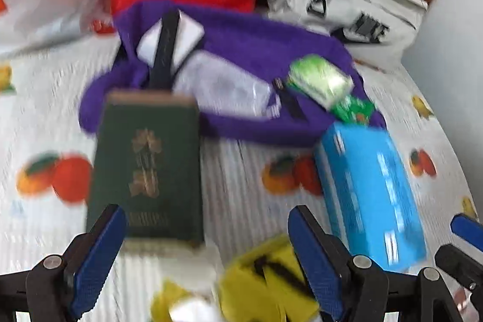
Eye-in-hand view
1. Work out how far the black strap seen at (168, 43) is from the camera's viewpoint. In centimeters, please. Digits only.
28
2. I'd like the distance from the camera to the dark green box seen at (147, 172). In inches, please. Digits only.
7
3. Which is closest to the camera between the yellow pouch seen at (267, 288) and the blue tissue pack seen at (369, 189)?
yellow pouch
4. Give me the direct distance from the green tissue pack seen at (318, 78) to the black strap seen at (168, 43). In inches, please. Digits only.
7
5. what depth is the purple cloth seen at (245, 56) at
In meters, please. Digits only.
0.35
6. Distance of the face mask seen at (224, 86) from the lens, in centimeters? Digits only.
30
